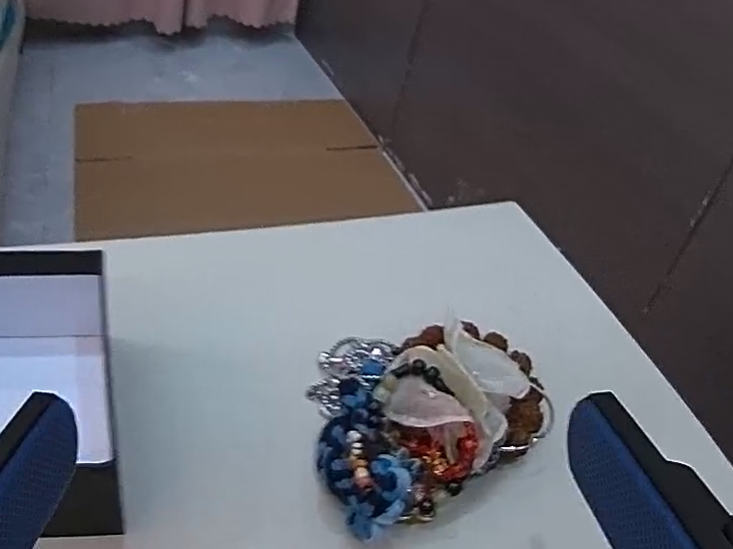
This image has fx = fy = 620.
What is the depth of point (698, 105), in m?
0.636
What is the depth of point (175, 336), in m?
0.315
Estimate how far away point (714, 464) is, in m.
0.285
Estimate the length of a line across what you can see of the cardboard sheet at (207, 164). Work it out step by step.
Real size ≈ 66.2 cm
Endpoints: (75, 173), (382, 153)
Apparent size = √((382 − 75)² + (173 − 153)²) = 308 px
